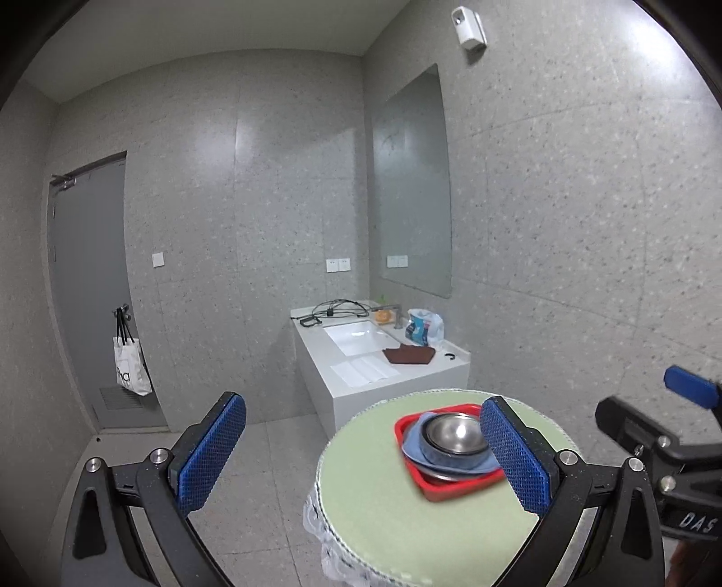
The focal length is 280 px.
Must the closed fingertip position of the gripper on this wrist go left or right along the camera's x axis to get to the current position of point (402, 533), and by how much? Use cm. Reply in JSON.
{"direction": "right", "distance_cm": 6.1}

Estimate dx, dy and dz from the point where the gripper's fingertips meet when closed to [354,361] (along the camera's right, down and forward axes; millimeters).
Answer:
(-30, 137, 999)

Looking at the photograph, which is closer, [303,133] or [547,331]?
[547,331]

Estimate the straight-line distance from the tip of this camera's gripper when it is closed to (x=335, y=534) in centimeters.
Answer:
35.7

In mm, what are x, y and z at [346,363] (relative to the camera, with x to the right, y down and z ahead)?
(-62, 180, 1110)

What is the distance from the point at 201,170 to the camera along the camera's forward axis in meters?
1.379

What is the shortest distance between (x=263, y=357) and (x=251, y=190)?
1.110 m

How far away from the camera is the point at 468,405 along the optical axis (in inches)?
25.43

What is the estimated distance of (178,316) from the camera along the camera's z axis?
154.8 centimetres

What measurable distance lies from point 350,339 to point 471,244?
72.9 centimetres

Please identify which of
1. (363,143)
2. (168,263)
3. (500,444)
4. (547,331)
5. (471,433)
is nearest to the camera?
(500,444)

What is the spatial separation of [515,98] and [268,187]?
4.835 feet

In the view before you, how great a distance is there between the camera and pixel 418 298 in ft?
4.577

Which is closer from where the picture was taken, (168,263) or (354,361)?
(354,361)

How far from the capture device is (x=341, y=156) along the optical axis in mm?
1692

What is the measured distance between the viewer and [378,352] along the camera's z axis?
1.200 meters

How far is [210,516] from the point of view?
1062 mm

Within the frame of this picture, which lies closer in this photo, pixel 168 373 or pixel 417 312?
pixel 417 312

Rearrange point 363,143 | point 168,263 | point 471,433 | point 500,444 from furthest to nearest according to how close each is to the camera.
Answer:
point 363,143 → point 168,263 → point 471,433 → point 500,444

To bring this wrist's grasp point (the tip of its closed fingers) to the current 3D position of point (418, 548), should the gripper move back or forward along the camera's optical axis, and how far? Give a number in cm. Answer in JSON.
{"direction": "forward", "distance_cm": 17.1}

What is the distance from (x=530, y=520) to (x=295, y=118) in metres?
2.173

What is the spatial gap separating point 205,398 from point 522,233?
2.066 metres

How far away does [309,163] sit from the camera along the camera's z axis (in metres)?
1.633

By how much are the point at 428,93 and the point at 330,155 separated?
0.886 meters

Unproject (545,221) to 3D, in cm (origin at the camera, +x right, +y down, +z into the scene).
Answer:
(52.3, -27.8, 64.6)

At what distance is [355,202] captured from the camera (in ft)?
5.960

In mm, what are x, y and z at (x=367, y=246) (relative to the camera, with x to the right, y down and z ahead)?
(36, -501, 1934)
